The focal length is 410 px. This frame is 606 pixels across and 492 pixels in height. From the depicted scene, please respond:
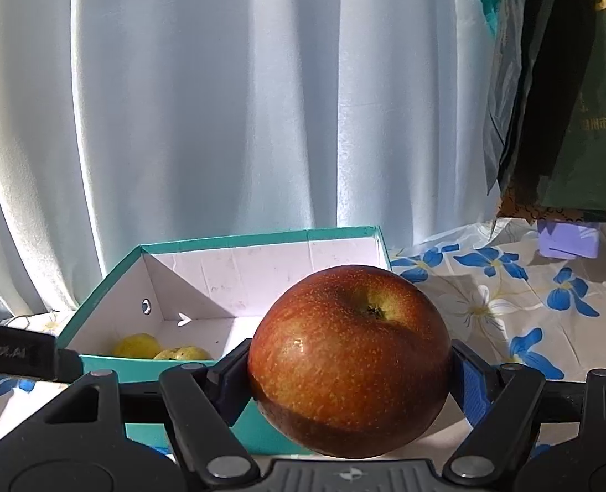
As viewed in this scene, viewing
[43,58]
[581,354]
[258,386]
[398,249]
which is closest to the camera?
[258,386]

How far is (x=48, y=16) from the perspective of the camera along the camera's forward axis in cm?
38.4

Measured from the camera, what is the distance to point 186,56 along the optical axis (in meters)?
0.45

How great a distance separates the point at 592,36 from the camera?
258mm

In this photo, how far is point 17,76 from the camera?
39.8cm

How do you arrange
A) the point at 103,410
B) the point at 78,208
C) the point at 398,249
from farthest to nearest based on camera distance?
the point at 398,249, the point at 78,208, the point at 103,410

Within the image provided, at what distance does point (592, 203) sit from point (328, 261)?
0.28 m

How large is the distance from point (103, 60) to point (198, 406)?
0.47 meters

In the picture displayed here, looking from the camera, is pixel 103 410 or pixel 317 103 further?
pixel 317 103

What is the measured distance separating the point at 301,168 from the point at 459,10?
304 millimetres

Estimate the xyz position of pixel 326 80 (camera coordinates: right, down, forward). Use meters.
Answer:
(0.026, -0.212, 0.500)

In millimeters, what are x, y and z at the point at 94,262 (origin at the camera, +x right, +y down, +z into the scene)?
(-297, 23, 534)

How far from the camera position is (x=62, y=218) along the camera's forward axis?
0.49 m

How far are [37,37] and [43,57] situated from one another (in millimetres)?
29

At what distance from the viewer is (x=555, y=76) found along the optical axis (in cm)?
30.5

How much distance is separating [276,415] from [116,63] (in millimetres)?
467

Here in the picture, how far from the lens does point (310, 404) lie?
98 mm

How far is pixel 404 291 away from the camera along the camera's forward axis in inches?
4.52

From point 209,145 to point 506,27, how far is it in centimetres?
37.7

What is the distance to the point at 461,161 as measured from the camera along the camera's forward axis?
1.828ft

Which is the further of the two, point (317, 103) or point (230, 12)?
point (317, 103)

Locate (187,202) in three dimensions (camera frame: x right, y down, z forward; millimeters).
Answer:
(-155, -58, 536)

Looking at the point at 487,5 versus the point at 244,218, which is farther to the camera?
the point at 244,218
